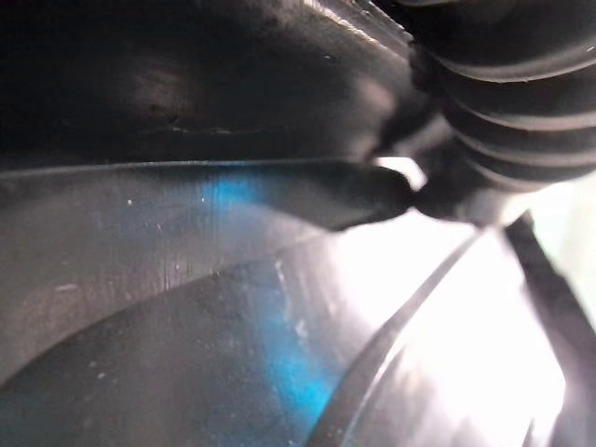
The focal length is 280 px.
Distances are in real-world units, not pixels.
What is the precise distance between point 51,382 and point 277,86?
0.085 meters

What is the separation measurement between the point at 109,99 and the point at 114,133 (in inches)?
0.40

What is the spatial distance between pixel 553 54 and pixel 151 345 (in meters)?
0.098

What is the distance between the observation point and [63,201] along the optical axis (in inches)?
2.70

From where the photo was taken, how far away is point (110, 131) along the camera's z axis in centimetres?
6.9

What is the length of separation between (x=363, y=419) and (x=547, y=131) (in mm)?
95

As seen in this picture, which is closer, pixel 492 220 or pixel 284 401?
pixel 284 401

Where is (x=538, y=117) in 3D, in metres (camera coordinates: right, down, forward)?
(0.043, -0.022, 0.054)

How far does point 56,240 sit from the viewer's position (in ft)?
0.218

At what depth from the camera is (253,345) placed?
0.085m

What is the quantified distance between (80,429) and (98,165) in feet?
0.287

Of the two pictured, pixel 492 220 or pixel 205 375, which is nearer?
pixel 205 375

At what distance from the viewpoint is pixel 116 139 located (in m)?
0.071

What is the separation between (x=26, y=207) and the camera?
0.211 ft

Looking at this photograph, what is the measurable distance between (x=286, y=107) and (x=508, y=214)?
0.284 feet

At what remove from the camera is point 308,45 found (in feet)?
0.203

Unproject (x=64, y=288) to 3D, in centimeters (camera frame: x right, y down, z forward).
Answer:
(-5.6, 1.3, 6.5)

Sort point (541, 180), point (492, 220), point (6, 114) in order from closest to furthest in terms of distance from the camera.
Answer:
point (6, 114)
point (541, 180)
point (492, 220)

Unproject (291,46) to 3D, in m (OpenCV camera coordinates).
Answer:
(-0.004, -0.040, 0.061)

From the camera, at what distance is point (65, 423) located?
0.096 m

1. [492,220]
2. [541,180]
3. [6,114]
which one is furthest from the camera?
[492,220]

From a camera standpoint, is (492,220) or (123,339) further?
(492,220)

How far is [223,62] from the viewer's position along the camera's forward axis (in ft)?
0.199
